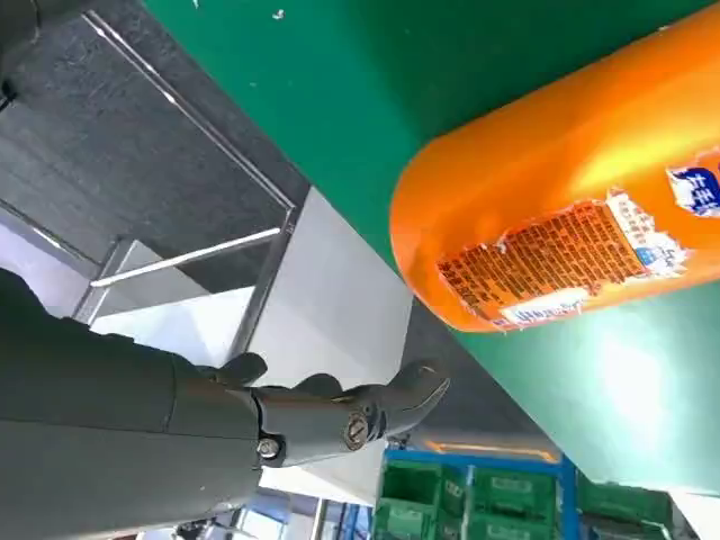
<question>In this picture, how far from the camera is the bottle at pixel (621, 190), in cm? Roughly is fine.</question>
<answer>It's roughly 15 centimetres from the lens.</answer>
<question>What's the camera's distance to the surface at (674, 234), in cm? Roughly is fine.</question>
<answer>Maybe 15 centimetres.</answer>
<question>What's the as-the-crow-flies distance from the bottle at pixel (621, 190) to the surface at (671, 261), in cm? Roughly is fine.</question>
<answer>~3 centimetres</answer>
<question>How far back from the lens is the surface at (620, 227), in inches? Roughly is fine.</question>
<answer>The surface at (620, 227) sits about 6 inches away.</answer>
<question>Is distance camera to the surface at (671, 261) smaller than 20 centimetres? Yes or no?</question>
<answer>yes</answer>
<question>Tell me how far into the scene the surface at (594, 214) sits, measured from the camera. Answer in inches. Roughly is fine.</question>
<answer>I'd estimate 6 inches.</answer>
